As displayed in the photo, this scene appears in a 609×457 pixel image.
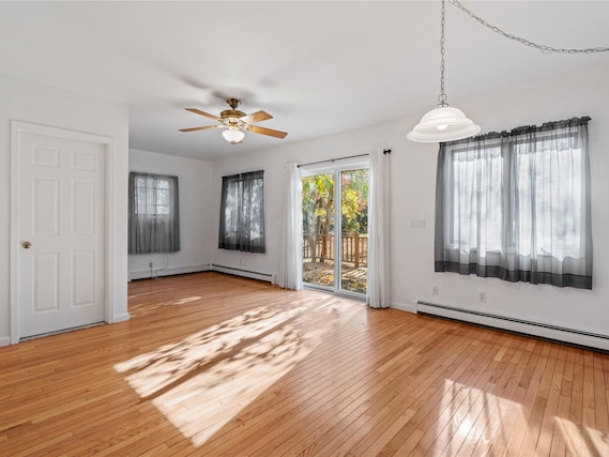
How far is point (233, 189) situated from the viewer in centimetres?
680

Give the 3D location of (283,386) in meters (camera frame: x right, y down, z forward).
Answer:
(-0.17, 1.20, 2.38)

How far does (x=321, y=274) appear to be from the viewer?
18.7ft

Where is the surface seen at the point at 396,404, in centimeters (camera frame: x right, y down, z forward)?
(62, 120, 217)

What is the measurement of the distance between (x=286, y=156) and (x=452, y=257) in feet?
11.1

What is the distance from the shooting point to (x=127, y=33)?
7.84 ft

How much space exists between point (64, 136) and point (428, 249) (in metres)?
4.54

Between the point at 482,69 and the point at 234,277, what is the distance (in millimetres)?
5546

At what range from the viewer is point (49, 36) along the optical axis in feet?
7.97

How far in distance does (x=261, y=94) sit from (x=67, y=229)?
2666 millimetres

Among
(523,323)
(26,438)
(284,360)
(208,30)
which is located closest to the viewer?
(26,438)

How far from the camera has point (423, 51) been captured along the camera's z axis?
271 centimetres

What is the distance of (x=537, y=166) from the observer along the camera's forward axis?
3323 mm

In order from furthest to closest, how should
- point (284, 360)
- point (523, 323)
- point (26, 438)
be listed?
point (523, 323) > point (284, 360) > point (26, 438)

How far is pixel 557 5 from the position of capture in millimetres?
2172

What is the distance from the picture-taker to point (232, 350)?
9.92 ft

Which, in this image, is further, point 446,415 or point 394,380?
point 394,380

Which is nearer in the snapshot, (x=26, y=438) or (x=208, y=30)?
(x=26, y=438)

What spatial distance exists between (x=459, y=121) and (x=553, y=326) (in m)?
2.72

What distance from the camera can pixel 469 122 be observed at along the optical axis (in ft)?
6.23

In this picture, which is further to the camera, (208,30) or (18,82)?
(18,82)

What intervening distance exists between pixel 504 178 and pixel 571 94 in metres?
0.96

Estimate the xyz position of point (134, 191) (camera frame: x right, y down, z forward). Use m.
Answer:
(-3.41, -0.75, 6.19)
